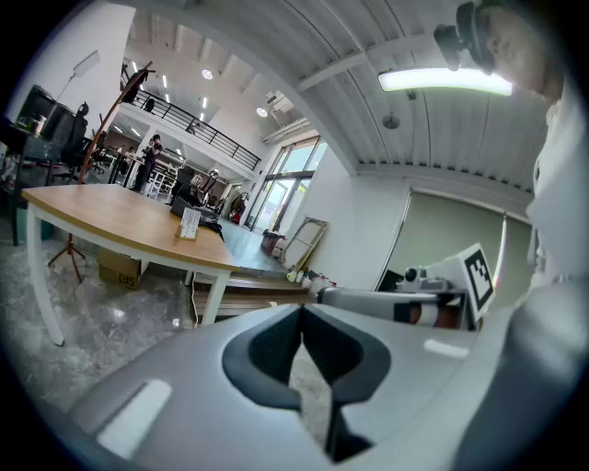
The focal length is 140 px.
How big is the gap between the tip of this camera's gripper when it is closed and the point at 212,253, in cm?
60.9

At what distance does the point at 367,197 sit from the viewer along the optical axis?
2396 millimetres

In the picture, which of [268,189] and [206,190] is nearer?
[206,190]

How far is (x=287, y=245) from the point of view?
3.21 metres

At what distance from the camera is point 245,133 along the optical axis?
536.6cm

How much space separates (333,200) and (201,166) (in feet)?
20.26

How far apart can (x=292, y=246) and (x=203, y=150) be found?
5592 mm

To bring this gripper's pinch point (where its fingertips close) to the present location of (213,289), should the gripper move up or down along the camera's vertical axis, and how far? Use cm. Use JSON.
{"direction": "down", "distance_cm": 18.7}

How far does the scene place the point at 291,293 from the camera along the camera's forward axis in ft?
6.59

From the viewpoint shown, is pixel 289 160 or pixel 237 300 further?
pixel 289 160

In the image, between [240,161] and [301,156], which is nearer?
[301,156]

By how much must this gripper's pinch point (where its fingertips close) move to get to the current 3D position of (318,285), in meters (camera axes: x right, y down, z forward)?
(0.371, 0.812, 2.215)

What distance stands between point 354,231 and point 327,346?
2516mm

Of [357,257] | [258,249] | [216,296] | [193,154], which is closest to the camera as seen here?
[216,296]

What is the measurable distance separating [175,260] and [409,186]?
9.758 feet

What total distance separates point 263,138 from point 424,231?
725.7cm

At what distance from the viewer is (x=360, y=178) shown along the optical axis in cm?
259.0

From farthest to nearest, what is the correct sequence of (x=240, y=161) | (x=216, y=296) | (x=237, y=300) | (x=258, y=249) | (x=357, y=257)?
(x=240, y=161) > (x=258, y=249) > (x=357, y=257) > (x=237, y=300) > (x=216, y=296)

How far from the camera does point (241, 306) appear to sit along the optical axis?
1.24m

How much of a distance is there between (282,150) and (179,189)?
5.36m

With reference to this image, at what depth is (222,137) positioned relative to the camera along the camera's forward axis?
4.89 m

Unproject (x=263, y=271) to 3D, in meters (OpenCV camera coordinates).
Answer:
(-0.506, 0.544, 2.036)

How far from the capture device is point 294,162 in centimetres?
492.3

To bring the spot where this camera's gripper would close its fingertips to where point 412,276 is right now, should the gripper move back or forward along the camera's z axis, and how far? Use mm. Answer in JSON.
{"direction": "forward", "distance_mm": 22}

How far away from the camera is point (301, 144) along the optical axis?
4.97 metres

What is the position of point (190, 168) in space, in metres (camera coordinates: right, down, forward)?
(-2.576, -1.638, 2.698)

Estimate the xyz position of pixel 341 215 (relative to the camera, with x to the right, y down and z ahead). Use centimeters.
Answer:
(87.4, -39.8, 262.5)
